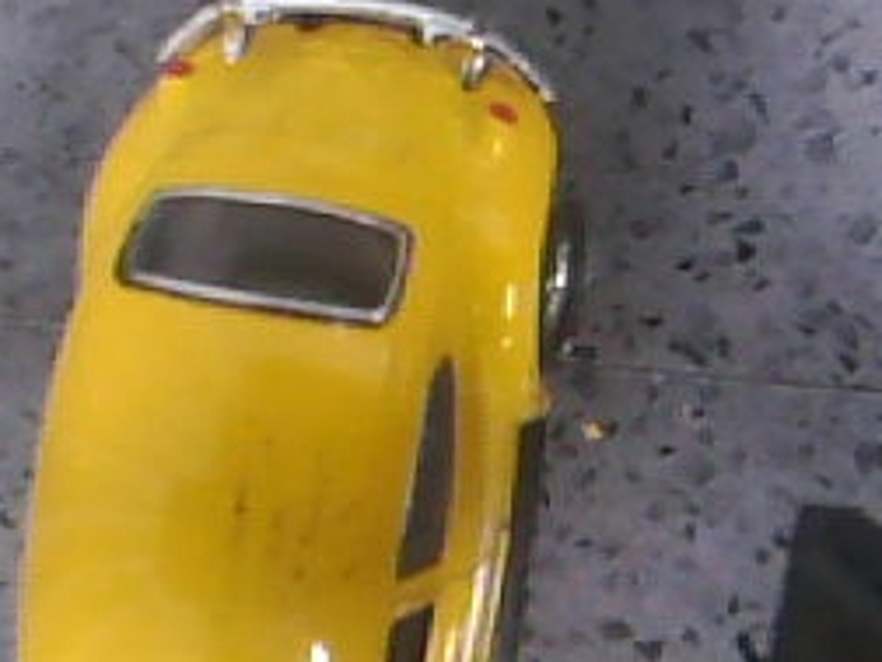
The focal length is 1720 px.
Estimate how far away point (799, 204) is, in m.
0.163
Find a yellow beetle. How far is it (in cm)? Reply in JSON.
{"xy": [288, 478], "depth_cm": 14.1}
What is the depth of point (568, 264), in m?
0.163
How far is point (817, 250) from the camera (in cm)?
16.3
